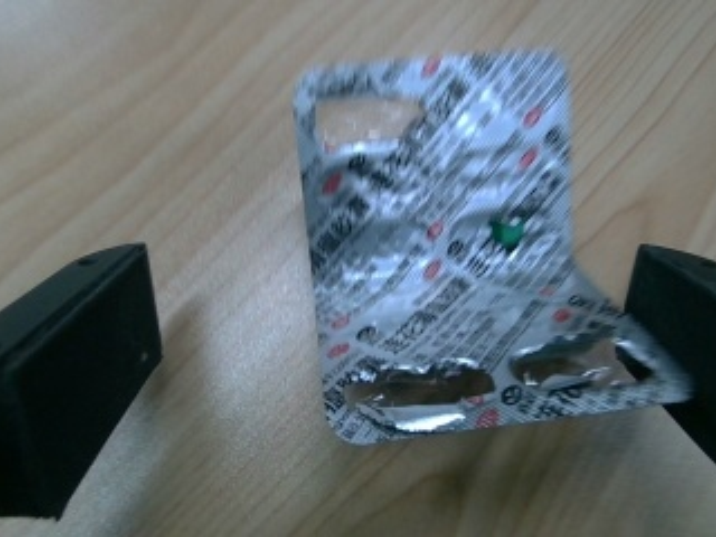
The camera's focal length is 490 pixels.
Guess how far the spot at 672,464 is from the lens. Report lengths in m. 0.098 meters
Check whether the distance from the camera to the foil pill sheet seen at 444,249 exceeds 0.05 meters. Yes
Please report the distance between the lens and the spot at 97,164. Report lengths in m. 0.119 meters
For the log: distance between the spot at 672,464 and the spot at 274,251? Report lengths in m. 0.096 meters
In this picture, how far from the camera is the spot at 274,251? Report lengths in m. 0.112 meters
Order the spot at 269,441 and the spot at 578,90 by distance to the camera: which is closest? The spot at 269,441
